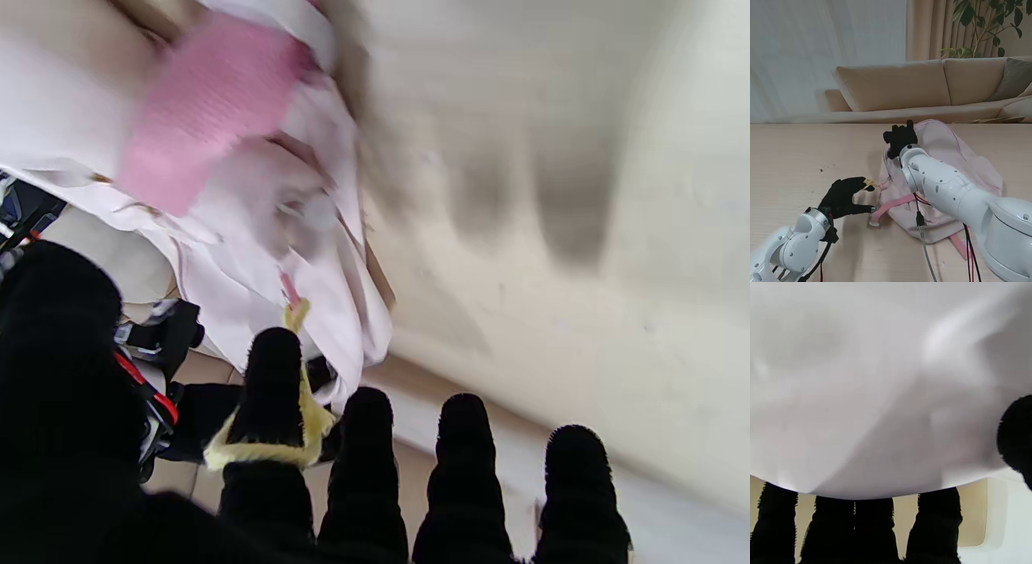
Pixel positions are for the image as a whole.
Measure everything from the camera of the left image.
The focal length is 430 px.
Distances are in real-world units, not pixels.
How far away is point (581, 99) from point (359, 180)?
110mm

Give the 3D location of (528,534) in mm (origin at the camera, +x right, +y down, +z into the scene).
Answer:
(155, 253, 423)

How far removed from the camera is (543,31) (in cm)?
9.6

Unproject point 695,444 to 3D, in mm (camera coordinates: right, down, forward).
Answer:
(222, 112, 290)

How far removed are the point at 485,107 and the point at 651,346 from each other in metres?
0.145

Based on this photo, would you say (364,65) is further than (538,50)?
Yes

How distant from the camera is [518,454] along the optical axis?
0.457 m

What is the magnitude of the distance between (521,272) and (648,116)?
105mm

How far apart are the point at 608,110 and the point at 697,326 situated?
109 millimetres

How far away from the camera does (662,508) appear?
16.01 inches

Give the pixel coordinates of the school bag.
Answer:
(240,204)

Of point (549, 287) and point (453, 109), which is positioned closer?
point (453, 109)

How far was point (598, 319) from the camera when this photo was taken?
0.654 ft

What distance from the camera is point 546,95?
10.9 centimetres

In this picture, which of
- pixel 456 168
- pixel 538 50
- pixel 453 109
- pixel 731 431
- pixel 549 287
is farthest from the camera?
pixel 731 431

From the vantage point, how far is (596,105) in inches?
4.11

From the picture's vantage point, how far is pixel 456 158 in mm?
150

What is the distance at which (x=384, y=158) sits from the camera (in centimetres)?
17.3
